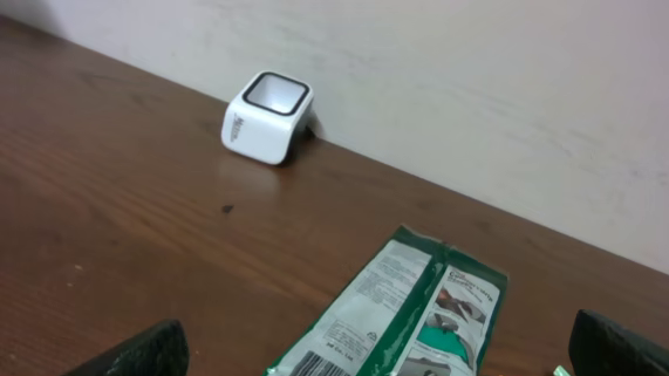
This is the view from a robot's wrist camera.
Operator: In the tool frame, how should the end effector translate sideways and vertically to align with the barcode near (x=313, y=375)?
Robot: Left: 4 centimeters; down: 14 centimeters.
